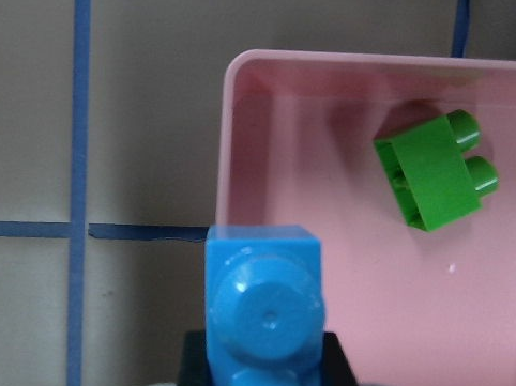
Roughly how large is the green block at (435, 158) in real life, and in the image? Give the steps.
Actual size ≈ 5.8 cm
Edges: (422, 124), (458, 218)
Size in pixels = √((458 - 422)² + (218 - 124)²) = 101 px
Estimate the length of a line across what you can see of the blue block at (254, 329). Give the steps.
Actual size ≈ 3.2 cm
Edges: (207, 329), (322, 329)
Size in pixels = 322 - 207 = 115 px
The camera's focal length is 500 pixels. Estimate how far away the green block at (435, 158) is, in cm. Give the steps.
Depth = focal length × actual size / size in pixels = 500 × 5.8 / 101 = 28.7 cm
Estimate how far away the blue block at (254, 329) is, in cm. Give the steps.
Depth = focal length × actual size / size in pixels = 500 × 3.2 / 115 = 13.9 cm
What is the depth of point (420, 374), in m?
0.332
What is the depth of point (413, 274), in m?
0.326
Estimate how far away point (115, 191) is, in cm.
31.5
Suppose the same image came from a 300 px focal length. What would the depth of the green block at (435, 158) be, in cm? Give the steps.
Depth = focal length × actual size / size in pixels = 300 × 5.8 / 101 = 17.2 cm
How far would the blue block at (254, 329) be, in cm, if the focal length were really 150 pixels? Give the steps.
Depth = focal length × actual size / size in pixels = 150 × 3.2 / 115 = 4.2 cm
